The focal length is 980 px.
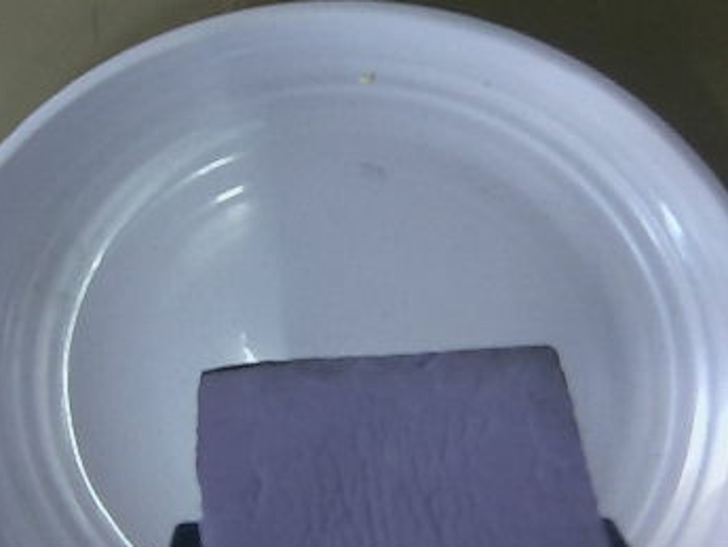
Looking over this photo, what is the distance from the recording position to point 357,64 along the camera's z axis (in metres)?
0.204

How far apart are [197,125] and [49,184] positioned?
3.4 cm

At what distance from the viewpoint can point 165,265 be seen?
8.99 inches

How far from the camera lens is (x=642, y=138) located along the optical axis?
20.0cm

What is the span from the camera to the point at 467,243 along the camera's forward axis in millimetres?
228

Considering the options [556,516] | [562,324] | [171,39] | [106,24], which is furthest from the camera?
[562,324]

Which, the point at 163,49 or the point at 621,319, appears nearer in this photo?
the point at 163,49

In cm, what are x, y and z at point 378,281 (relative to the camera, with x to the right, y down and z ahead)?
(0.3, 0.2, 23.2)

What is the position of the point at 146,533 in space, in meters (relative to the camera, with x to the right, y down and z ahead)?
(-0.056, 0.067, 0.254)

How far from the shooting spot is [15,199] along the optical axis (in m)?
0.206

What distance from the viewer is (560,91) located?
199 mm

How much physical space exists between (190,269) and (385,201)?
0.159 feet

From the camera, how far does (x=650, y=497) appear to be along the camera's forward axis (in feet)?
0.801

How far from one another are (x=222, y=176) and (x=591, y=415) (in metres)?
0.106

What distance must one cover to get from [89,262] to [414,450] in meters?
0.117

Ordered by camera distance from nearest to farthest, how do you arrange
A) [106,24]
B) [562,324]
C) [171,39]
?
[171,39] → [106,24] → [562,324]

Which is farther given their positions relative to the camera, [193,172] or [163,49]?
[193,172]

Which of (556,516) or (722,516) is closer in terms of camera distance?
(556,516)

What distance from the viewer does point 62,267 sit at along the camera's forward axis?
22.4 centimetres

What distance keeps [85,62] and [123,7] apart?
16mm

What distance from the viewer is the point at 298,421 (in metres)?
0.138

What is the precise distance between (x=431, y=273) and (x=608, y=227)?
4.2cm

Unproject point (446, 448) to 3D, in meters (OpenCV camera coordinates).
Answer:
(0.011, 0.024, 0.136)
